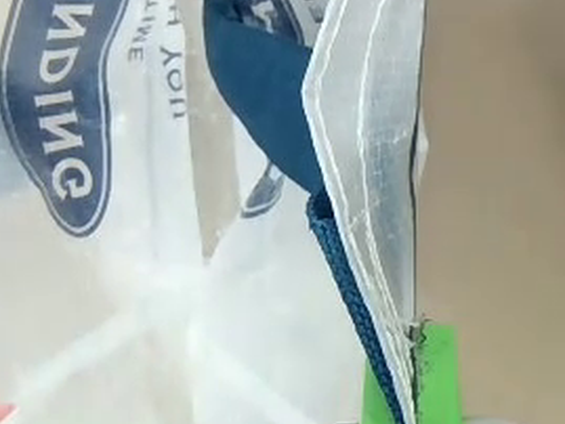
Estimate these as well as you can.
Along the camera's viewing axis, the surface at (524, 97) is 12.1 inches out.
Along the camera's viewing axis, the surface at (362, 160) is 4.3 inches out.
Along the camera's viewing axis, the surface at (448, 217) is 12.9 inches out.
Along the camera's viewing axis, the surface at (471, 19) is 12.2 inches out.
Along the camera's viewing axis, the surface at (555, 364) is 12.7 inches out.
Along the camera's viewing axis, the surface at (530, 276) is 12.6 inches out.
